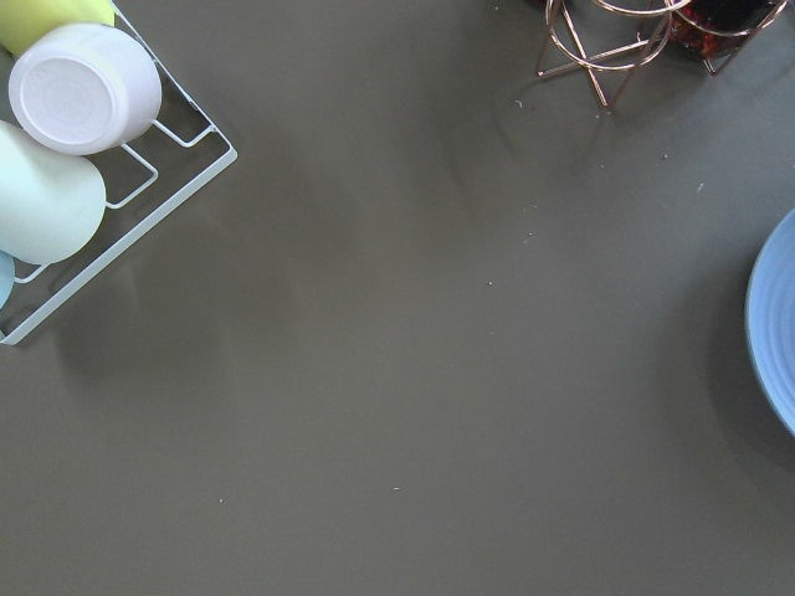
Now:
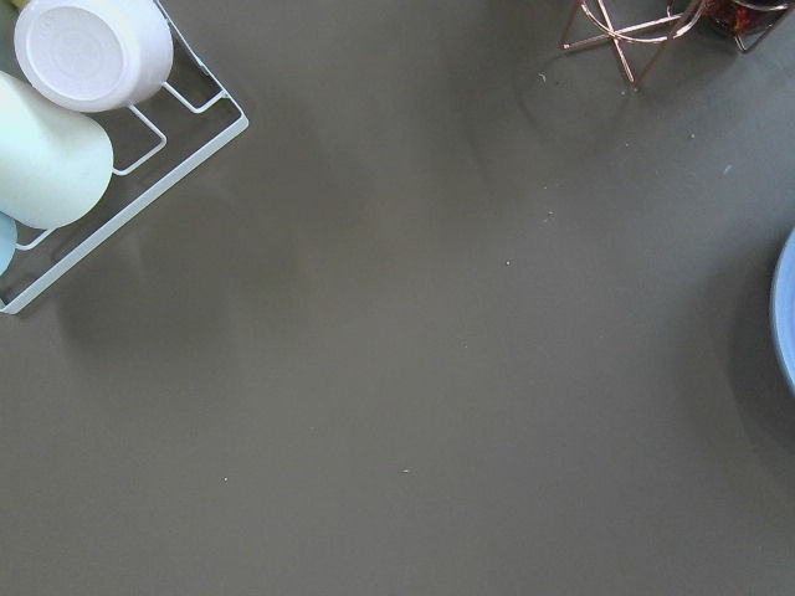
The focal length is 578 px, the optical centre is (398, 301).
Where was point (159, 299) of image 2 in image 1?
[154, 327]
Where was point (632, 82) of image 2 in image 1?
[606, 106]
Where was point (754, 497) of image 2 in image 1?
[736, 506]
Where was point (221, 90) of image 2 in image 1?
[210, 124]
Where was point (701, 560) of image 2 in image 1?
[685, 570]
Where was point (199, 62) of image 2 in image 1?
[187, 98]
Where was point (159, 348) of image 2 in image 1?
[154, 375]
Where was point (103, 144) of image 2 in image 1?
[95, 182]
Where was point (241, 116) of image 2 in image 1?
[230, 148]
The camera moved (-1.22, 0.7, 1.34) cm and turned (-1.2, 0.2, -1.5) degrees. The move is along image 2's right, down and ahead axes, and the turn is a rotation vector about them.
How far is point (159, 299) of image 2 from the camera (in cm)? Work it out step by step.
Same point in image 1: (154, 327)
Lens distortion: small
With the camera's turn undone = (154, 327) rotated by (1.2, -0.2, 1.5) degrees = (151, 308)
Parallax in y = 308 - 299 = 9 px, too small to triangulate
Depth by eye ≈ 42.1 cm
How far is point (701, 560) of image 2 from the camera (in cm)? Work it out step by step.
Same point in image 1: (685, 570)
Lens distortion: small
With the camera's turn undone = (685, 570) rotated by (1.2, -0.2, 1.5) degrees = (673, 562)
Parallax in x = 673 - 701 = -28 px
Pixels from centre = 673 - 398 = 275 px
Depth = (focal length * move right - pixels from centre * move ahead) / parallax = (578 * (-1.22) - 275 * 1.34) / (-28) = (-705.16 - 368.5) / (-28) = -1073.66 / (-28) = 38.3 cm
